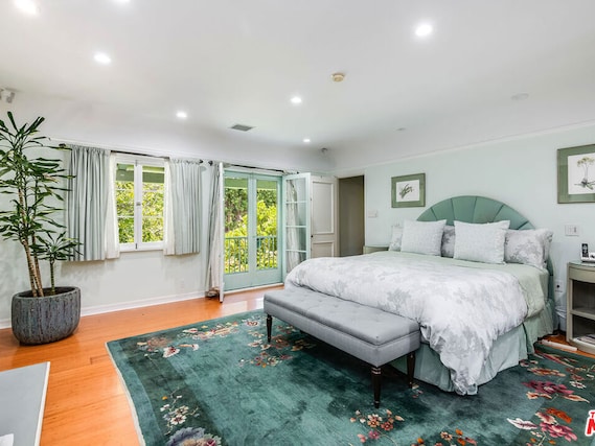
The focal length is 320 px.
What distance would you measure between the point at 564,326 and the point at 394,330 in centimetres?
248

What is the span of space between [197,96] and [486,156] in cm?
357

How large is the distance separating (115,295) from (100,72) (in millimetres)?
2718

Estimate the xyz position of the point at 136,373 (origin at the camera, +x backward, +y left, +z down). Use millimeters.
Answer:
(-2506, 1257, 1177)

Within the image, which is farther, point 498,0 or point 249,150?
point 249,150

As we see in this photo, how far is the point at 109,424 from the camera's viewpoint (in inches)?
75.1

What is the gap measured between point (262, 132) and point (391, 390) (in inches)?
154

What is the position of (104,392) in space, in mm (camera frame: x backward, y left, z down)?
(-2273, 1368, 1200)

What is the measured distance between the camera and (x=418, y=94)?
3.44 metres

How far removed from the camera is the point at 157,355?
2.82 metres

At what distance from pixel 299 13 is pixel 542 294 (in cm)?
312

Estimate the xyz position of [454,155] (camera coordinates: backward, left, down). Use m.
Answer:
(-4.34, -2.15, -0.93)

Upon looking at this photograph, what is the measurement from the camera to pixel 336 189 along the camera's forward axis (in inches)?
237

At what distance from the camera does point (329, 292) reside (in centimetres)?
296

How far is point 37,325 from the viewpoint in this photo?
3.09 metres

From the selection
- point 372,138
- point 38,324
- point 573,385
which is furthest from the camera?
point 372,138

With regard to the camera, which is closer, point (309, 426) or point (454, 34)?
point (309, 426)

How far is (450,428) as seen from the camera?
5.84ft

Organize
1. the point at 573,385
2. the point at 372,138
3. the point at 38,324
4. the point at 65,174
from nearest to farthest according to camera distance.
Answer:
1. the point at 573,385
2. the point at 38,324
3. the point at 65,174
4. the point at 372,138

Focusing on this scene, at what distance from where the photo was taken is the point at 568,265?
2.98 metres

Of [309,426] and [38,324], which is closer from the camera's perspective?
[309,426]

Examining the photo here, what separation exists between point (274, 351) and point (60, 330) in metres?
2.18

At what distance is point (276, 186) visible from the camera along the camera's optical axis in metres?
5.90
